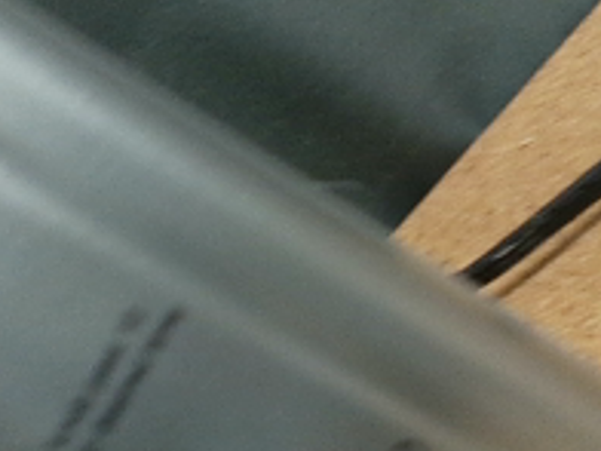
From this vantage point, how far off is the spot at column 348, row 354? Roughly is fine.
Approx. 75 mm

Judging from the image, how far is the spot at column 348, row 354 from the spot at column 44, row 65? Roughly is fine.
Approx. 32 mm

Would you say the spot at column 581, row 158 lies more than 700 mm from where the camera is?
No

